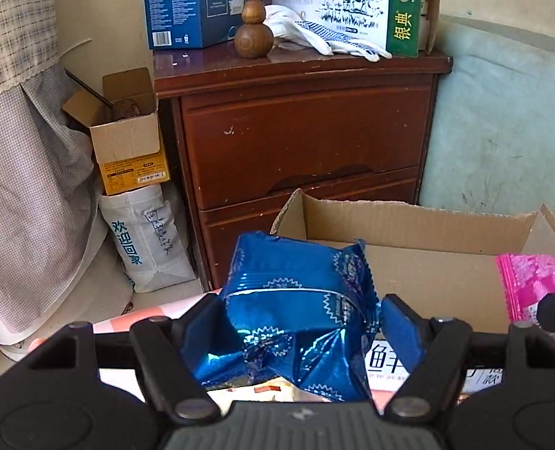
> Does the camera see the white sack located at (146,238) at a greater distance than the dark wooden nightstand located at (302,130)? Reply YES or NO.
YES
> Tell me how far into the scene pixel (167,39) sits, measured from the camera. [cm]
around 58.4 centimetres
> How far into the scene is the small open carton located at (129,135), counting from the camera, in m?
around 0.577 metres
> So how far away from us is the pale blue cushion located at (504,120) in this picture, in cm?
around 47.1 centimetres
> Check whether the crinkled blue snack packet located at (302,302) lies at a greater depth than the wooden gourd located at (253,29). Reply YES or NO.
NO
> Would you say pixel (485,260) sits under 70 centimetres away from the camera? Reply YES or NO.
YES
